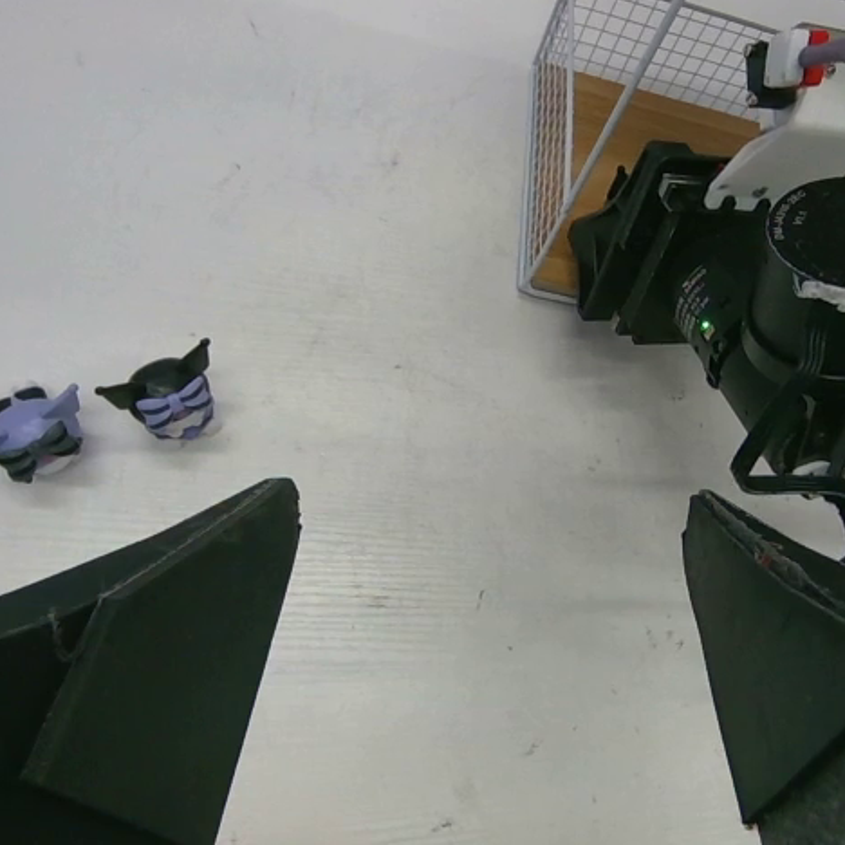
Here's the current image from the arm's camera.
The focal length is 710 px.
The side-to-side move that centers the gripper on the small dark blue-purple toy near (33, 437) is 0.203 metres to the left.
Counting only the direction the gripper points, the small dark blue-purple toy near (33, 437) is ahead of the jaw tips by 0.101 metres.
